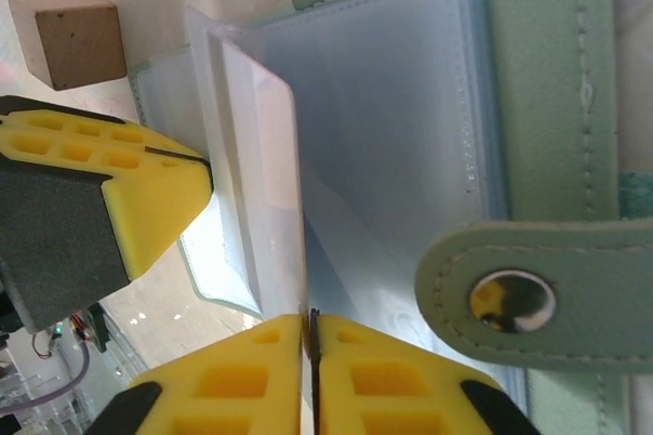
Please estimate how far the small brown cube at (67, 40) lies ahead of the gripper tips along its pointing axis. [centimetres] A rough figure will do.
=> roughly 10 centimetres
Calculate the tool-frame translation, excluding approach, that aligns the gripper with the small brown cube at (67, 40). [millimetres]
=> left 90 millimetres and up 48 millimetres
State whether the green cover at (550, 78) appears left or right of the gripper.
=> right
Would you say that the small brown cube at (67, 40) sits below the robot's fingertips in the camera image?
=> no
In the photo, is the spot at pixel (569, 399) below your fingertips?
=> yes
